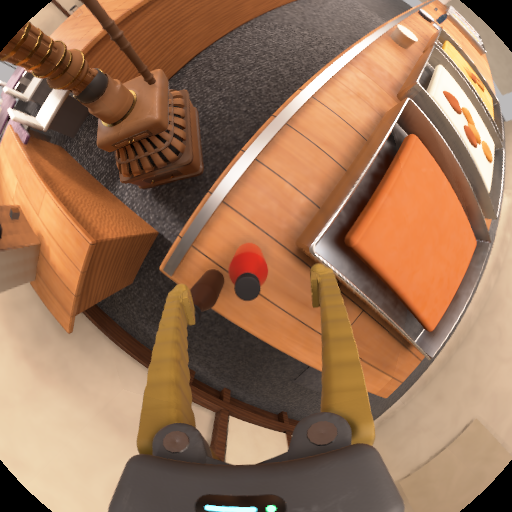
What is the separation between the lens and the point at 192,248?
500 millimetres

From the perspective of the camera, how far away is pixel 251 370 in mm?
1592

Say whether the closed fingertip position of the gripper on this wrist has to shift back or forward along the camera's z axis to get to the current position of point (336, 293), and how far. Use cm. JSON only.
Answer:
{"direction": "back", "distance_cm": 8.1}

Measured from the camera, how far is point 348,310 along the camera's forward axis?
0.543 m

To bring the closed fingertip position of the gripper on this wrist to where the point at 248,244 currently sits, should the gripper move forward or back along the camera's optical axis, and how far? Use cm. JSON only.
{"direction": "forward", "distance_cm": 22.6}

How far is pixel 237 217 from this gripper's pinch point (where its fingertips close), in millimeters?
298

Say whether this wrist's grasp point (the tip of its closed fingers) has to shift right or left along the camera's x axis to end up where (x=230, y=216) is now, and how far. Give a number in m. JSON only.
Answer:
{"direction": "left", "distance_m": 0.058}

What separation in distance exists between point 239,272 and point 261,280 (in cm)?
4.1

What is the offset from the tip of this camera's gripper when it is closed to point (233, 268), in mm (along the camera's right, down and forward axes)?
(-30, -21, 88)

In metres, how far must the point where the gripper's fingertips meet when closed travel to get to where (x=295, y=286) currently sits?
0.318

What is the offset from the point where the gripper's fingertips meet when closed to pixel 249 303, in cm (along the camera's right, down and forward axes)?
(-1.2, 8.9, 29.9)

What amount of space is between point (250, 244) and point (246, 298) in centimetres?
22.1

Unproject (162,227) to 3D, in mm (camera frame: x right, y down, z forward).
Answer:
(-706, -215, 1365)

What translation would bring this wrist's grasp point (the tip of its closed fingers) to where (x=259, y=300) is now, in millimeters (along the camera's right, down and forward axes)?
(16, 80, 298)

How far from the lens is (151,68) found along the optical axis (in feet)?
2.782

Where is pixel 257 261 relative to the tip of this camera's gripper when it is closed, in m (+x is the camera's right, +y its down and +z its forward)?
(0.009, -0.032, 0.089)

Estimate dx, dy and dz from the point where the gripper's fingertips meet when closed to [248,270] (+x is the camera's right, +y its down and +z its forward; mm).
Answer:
(-5, -19, 61)

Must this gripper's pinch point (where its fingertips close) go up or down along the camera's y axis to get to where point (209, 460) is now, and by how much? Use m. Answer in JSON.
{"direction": "down", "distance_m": 0.017}

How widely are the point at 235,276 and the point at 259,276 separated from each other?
3.7cm

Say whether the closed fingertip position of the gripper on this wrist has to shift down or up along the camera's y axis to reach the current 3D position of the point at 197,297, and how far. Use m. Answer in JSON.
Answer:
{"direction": "down", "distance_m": 0.035}
